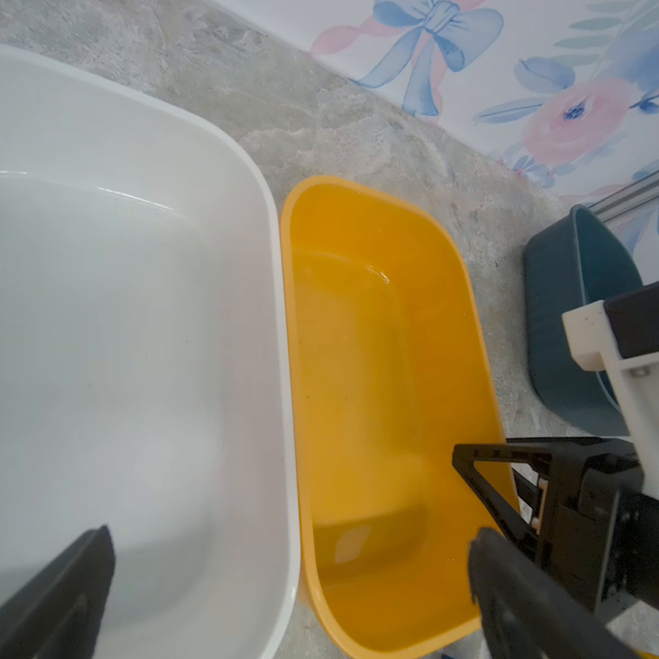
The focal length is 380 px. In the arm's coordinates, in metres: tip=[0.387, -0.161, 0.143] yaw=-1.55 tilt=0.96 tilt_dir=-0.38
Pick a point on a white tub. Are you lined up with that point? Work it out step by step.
White tub: pixel (26, 371)
Going straight down, the gripper lands at: (165, 523)
Error right in the image ~ -0.074 m
Error up in the image ~ 0.065 m
Image right, in the arm's axes = (cos(yaw), sin(yaw)) = (cos(-1.55), sin(-1.55)) = (0.021, -1.000)
Image up, in the arm's axes = (-sin(yaw), cos(yaw)) = (1.000, 0.021)
Move = error right * image right + error up * image up = -0.074 * (0.021, -1.000) + 0.065 * (1.000, 0.021) = (0.063, 0.075) m
Goal = tip + move = (0.387, -0.161) + (0.063, 0.075) = (0.450, -0.086) m
Length of the move = sqrt(0.063**2 + 0.075**2) = 0.098 m
Lined up (within 0.02 m)? 0.098 >= 0.02, so no
